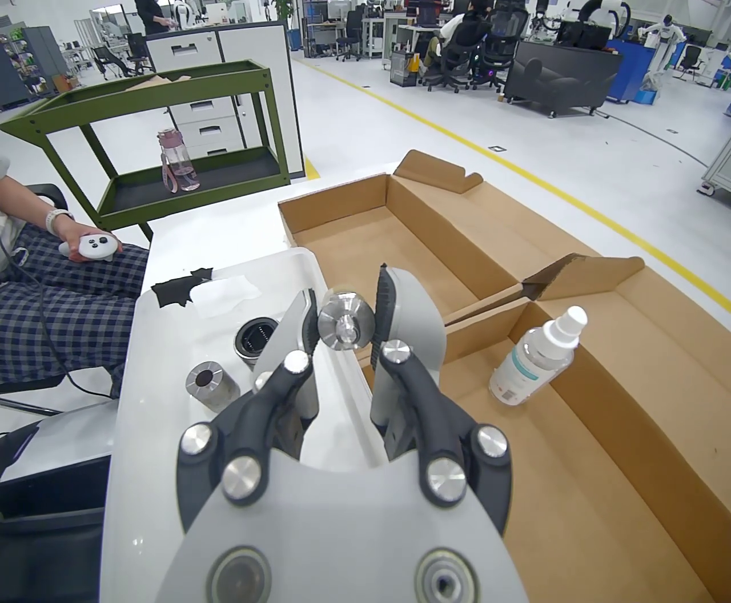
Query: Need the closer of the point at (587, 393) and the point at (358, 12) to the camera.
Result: the point at (587, 393)
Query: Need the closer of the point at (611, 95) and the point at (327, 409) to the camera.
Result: the point at (327, 409)
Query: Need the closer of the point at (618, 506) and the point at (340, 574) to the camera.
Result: the point at (340, 574)
